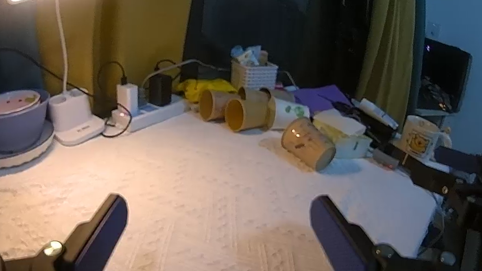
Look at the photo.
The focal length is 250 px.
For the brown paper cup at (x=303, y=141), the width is 5.8 cm.
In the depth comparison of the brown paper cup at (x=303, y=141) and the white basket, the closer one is the brown paper cup.
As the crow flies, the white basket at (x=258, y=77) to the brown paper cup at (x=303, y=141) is 26.5 cm.
